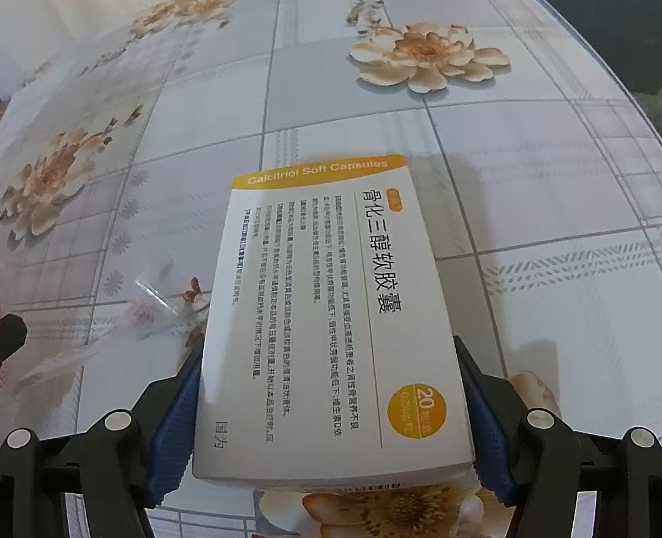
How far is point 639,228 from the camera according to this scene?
6.11 inches

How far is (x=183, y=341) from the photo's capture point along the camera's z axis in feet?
0.578

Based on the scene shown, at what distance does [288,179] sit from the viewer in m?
0.152

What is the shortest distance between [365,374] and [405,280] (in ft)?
0.112

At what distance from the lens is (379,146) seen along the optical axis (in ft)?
0.682

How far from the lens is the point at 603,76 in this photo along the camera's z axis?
0.207m

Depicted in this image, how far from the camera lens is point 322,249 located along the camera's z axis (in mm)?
131

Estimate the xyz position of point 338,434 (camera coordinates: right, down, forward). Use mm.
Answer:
(2, 44, 93)

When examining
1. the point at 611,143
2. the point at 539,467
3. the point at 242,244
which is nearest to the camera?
the point at 539,467

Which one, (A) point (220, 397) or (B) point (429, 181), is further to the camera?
(B) point (429, 181)

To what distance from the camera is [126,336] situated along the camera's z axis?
18.4 centimetres

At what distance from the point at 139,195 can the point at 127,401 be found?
0.136 metres

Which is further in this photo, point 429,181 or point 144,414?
point 429,181

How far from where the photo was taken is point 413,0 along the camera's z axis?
28.2 centimetres

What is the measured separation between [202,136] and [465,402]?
9.24 inches

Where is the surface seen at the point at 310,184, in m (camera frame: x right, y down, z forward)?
(-0.008, -0.034, 0.149)

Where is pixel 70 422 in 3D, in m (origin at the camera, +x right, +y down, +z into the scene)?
(-0.149, 0.089, 0.166)

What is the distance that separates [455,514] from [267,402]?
79mm

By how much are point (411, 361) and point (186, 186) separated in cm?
18.3

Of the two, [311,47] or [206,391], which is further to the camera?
[311,47]

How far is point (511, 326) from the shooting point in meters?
0.150

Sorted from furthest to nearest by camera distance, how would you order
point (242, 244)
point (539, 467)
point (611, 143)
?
point (611, 143) → point (242, 244) → point (539, 467)

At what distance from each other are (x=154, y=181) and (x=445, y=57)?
0.226 m
